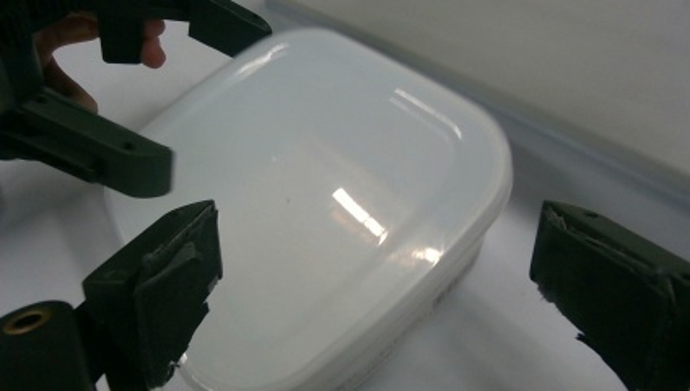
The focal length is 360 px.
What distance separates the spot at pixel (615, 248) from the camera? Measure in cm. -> Its depth is about 7.0 centimetres.
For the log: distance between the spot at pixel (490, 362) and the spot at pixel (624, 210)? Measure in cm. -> 8.5 centimetres or so.
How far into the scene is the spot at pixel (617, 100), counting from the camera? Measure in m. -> About 0.152 metres.
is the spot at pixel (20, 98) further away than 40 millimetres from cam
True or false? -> true
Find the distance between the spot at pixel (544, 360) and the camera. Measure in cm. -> It's about 12.8 centimetres away.
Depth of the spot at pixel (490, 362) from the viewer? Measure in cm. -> Maybe 13.1 centimetres.
